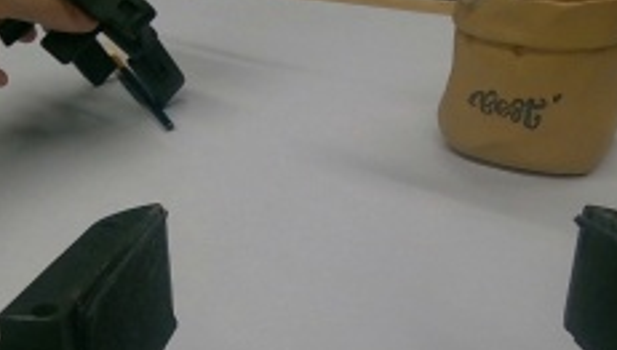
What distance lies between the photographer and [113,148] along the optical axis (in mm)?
332

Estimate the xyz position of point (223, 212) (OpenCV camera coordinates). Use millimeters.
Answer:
(-39, 17, 264)

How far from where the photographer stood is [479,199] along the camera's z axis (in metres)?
0.25

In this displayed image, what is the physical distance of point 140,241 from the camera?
0.09 m

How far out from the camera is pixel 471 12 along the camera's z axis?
24.0 centimetres

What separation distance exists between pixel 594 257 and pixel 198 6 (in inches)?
20.32

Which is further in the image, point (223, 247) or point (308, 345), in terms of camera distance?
point (223, 247)

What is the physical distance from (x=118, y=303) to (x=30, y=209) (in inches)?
9.36

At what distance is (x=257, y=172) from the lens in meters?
0.29

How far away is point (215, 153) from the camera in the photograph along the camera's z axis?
1.023ft

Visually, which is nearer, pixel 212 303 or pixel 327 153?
pixel 212 303

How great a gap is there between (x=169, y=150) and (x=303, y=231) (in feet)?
0.37

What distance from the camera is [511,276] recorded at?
0.677ft

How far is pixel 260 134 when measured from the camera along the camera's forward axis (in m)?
0.33

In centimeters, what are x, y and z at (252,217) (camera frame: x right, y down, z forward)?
(-2.5, 1.9, 25.8)

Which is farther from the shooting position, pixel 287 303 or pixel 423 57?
pixel 423 57

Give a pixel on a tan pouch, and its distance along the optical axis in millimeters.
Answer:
(543, 65), 229 millimeters

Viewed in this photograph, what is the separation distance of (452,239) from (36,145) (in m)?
0.25
